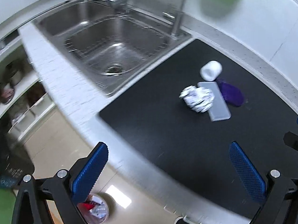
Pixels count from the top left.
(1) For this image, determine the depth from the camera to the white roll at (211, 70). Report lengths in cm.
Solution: approximately 35.1 centimeters
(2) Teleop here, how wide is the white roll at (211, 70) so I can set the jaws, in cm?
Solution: approximately 4.6 centimeters
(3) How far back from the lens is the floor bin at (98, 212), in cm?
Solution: approximately 64.5 centimeters
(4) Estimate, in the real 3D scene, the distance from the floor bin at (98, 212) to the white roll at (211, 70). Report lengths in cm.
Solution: approximately 100.1 centimeters
